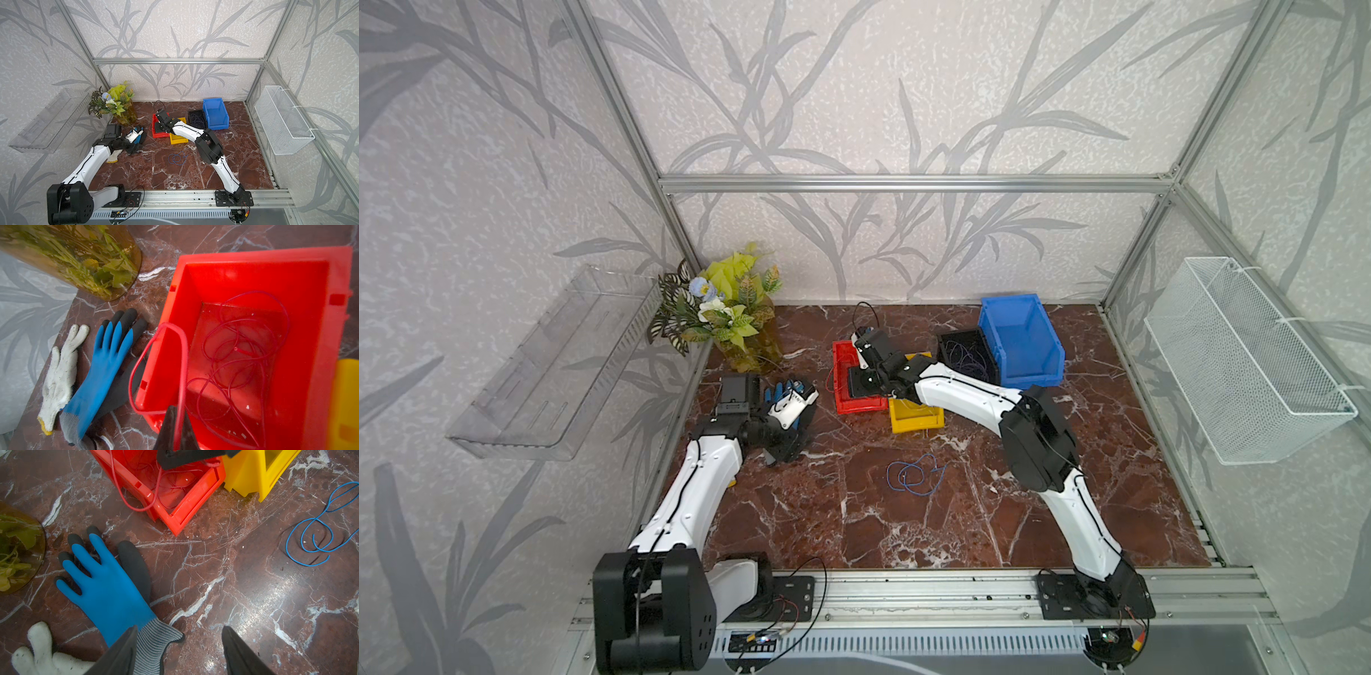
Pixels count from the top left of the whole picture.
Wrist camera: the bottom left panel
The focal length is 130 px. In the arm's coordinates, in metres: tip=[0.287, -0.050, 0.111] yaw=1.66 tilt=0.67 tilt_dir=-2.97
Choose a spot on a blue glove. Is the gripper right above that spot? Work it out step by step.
Blue glove: pixel (113, 590)
Where the gripper would land: (183, 610)
Offset right in the picture ~ -0.098 m
Offset up in the picture ~ 0.030 m
Picture right, in the arm's axes = (cos(yaw), sin(yaw)) = (cos(1.66), sin(1.66)) = (-0.089, 0.996)
Picture up, in the arm's axes = (-sin(yaw), cos(yaw)) = (-0.996, -0.089)
Move = offset right * picture right + offset up * picture up = -0.098 * (-0.089, 0.996) + 0.030 * (-0.996, -0.089) = (-0.021, -0.100) m
Target = tip + move = (0.287, -0.050) + (-0.021, -0.100) = (0.266, -0.150) m
Length of the move = sqrt((-0.021)**2 + (-0.100)**2) = 0.102 m
Lined up (within 0.02 m)? 0.102 >= 0.02, so no
